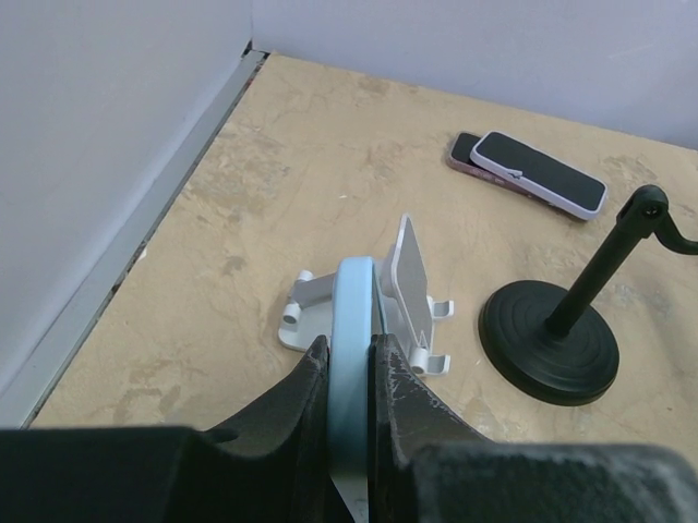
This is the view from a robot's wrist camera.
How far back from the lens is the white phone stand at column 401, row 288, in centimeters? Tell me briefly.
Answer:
Looks like 27.3cm.
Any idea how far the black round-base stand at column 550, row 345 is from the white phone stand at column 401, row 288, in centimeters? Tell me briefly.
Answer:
They're about 14.7cm apart.
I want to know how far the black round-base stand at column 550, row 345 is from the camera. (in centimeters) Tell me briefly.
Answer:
It's 34.2cm away.
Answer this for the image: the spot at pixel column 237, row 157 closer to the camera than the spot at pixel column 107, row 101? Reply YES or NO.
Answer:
NO
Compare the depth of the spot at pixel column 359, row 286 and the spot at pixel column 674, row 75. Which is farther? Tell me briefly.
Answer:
The spot at pixel column 674, row 75.
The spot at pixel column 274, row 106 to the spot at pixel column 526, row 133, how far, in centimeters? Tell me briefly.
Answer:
Just about 33.1cm.
